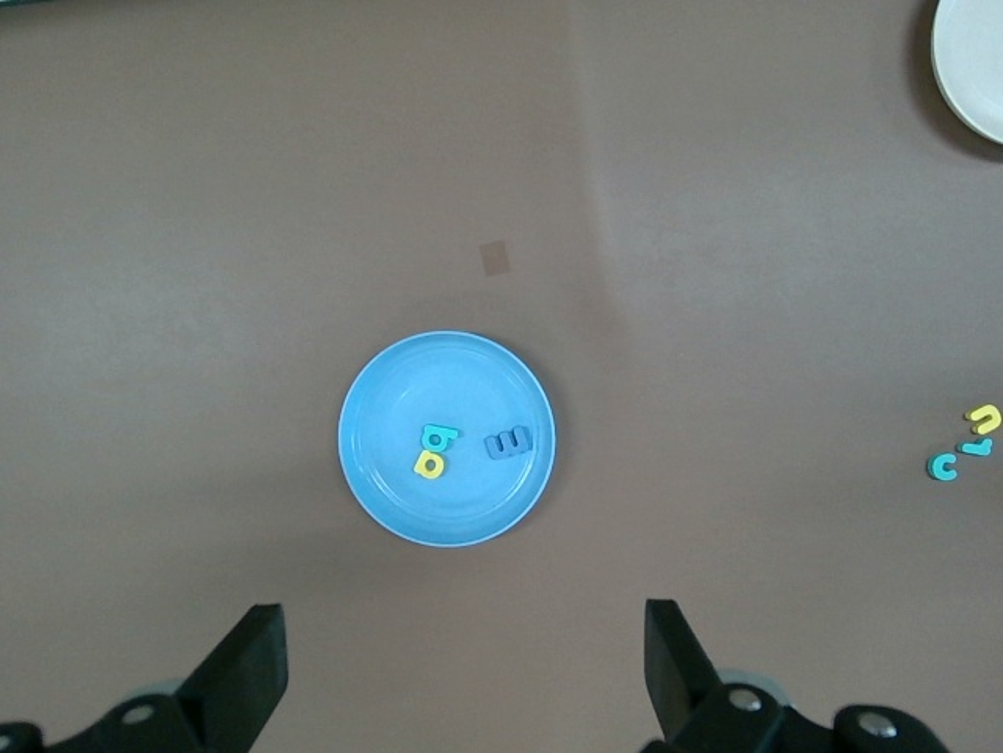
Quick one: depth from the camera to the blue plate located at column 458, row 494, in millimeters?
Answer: That's 573 millimeters.
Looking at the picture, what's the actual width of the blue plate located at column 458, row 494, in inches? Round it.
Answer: roughly 8 inches
